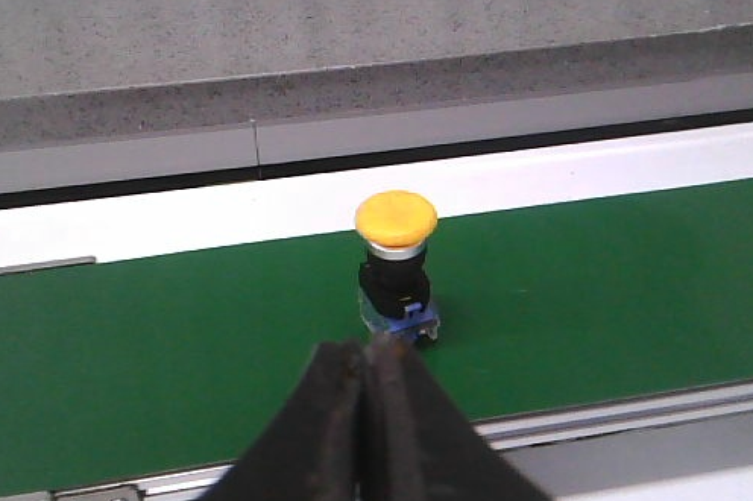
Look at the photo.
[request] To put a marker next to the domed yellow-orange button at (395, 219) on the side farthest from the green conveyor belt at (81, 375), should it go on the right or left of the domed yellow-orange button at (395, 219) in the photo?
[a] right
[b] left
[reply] a
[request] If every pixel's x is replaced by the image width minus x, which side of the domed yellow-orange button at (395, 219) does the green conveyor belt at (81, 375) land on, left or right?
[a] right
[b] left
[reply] a
